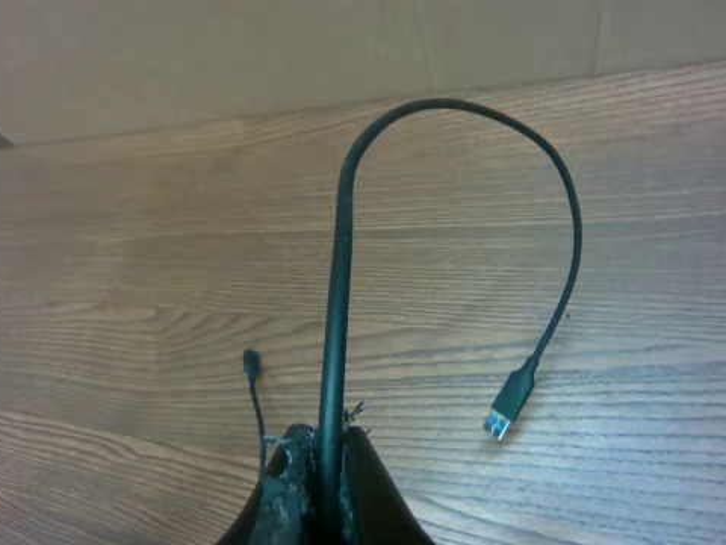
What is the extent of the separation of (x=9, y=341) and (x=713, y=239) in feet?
2.208

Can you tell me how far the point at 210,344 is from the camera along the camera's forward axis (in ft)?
1.448

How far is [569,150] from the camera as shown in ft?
1.394

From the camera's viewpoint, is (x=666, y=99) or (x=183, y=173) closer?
(x=666, y=99)

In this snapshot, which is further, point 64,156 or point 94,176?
point 64,156

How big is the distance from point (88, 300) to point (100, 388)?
4.44 inches

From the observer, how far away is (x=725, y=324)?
326mm

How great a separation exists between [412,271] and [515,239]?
0.086m

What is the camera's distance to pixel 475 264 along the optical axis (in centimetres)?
40.0

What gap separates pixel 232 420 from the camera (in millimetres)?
399

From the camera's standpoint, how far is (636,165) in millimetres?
399

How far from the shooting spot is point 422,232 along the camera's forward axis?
1.410ft

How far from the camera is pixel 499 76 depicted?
1.563 ft

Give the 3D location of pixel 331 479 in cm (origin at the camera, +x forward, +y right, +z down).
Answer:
(7.8, -0.5, 3.3)

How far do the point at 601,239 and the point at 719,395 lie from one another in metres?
0.127

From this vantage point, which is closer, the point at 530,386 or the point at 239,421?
the point at 530,386

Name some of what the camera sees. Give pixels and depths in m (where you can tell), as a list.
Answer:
- silver-tipped plug (501, 423): 0.331 m
- held cable (339, 273)

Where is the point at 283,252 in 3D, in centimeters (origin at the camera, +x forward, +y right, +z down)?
(46.7, -7.7, -2.0)
